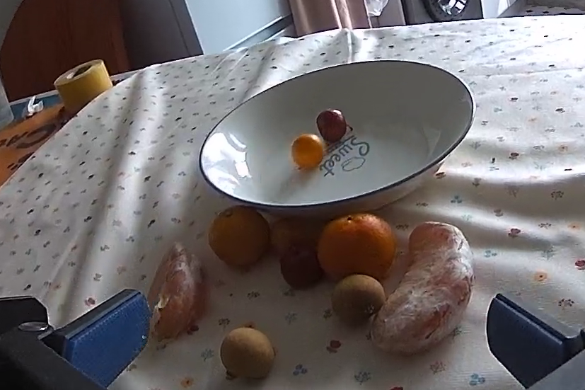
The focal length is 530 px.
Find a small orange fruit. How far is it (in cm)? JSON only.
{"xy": [306, 150], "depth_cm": 40.1}
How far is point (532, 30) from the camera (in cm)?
54.2
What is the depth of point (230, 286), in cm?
31.8
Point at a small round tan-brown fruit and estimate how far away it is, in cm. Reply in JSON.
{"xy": [247, 354], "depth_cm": 24.8}
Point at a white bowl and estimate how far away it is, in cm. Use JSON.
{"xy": [408, 115], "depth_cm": 41.3}
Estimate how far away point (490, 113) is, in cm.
41.3
